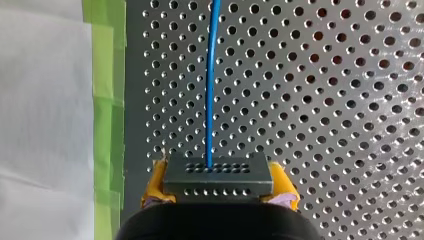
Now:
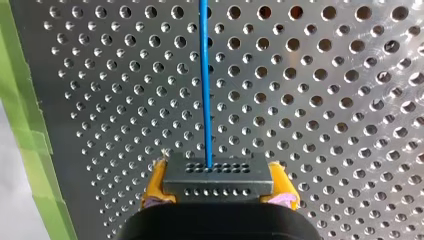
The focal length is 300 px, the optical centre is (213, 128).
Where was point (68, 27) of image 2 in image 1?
[163, 126]
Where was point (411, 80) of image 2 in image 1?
[393, 188]
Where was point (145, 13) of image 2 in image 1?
[220, 126]
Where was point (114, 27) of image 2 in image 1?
[196, 131]
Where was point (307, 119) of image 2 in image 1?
[323, 205]
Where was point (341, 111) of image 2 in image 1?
[347, 202]
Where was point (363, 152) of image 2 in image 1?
[361, 232]
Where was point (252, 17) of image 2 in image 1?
[292, 138]
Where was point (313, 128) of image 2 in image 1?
[327, 212]
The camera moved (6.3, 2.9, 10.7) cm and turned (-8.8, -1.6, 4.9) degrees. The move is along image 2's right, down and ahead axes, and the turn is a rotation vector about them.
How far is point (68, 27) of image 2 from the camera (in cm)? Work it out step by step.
Same point in image 1: (163, 126)
Lens distortion: small
Corrected for the turn = (163, 126) rotated by (8.8, 1.6, -4.9) degrees = (169, 84)
Parallax in x = 169 - 68 = 101 px
Pixels from centre = 169 - 213 = -44 px
Depth = (focal length * move right - pixels from centre * move ahead) / parallax = (300 * 6.3 - (-44) * 10.7) / 101 = (1890 - (-470.8)) / 101 = 2360.8 / 101 = 23.4 cm
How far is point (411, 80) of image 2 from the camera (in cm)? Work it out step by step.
Same point in image 1: (393, 188)
Lens distortion: small
Corrected for the turn = (393, 188) rotated by (8.8, 1.6, -4.9) degrees = (404, 126)
Parallax in y = 126 - 80 = 46 px
Pixels from centre = 126 - 128 = -2 px
Depth = (focal length * move down - pixels from centre * move ahead) / parallax = (300 * 2.9 - (-2) * 10.7) / 46 = (870 - (-21.4)) / 46 = 891.4 / 46 = 19.4 cm
